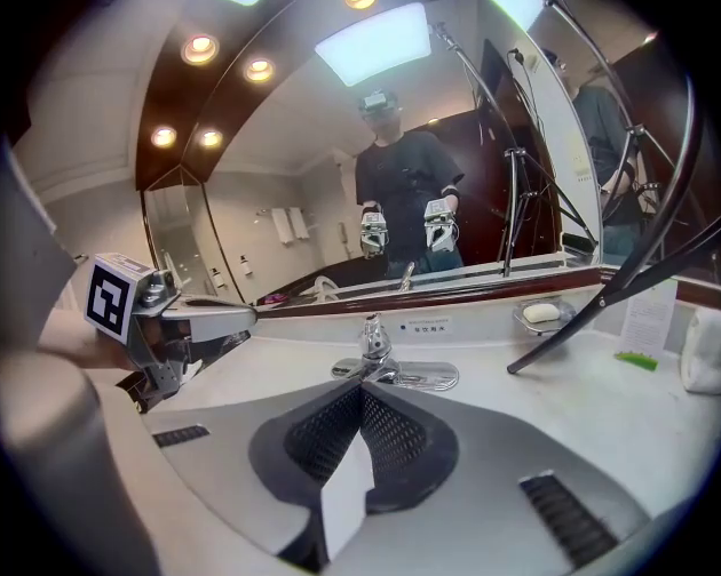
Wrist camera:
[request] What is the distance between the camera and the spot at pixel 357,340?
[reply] 44.7 cm
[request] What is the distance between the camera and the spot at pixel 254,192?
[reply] 145.4 cm
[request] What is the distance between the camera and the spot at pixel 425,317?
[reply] 34.1 cm
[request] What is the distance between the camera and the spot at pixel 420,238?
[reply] 82.9 cm
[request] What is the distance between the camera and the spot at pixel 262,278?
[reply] 146.5 cm
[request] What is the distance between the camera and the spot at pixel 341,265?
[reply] 212.4 cm
